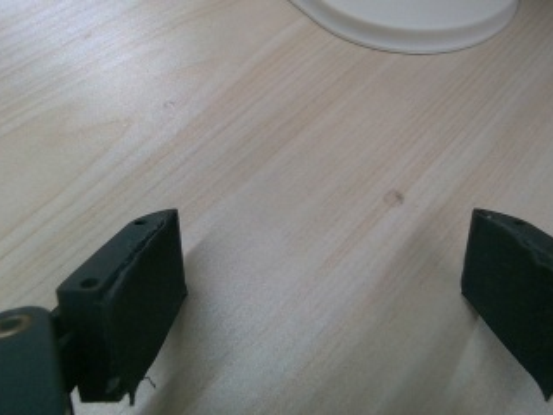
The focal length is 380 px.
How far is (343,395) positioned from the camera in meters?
0.092

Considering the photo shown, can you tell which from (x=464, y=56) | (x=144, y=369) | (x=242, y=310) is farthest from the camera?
(x=464, y=56)

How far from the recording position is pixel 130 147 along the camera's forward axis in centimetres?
13.1

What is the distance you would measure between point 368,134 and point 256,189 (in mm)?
44

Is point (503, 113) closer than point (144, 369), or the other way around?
point (144, 369)

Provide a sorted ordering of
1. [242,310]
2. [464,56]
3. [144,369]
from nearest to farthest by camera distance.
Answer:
[144,369] → [242,310] → [464,56]

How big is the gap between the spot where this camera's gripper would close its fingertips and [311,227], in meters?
0.003

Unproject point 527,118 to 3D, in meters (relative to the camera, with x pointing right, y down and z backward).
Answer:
(0.090, -0.032, -0.132)

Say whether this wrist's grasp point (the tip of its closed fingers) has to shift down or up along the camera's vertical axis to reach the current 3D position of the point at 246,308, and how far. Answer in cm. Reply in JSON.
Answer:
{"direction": "down", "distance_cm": 2.0}

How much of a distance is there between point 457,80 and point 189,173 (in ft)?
0.349

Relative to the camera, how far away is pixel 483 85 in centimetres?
14.0

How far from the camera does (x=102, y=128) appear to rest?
0.135 meters

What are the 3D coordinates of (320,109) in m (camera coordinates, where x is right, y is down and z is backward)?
(0.016, -0.036, -0.136)

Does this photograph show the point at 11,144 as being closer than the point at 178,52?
Yes

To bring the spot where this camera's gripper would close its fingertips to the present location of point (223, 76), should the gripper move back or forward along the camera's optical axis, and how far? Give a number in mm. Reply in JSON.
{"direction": "forward", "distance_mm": 32}

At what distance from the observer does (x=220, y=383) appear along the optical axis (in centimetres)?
9.5

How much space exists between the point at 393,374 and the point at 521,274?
0.136 ft

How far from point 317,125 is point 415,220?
0.156 feet

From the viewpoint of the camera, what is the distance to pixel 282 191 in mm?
121

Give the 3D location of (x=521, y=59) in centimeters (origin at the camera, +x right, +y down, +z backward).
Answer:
(9.7, -5.9, -14.5)

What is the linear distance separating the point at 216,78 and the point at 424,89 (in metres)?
0.079

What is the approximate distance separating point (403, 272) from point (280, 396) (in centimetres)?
4.7

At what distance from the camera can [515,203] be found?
116 millimetres

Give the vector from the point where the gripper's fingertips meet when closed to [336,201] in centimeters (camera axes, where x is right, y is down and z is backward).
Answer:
(0.6, -0.9, -0.5)

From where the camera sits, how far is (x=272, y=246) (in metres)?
0.112

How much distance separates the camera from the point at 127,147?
0.131 metres

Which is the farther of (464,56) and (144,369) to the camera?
(464,56)
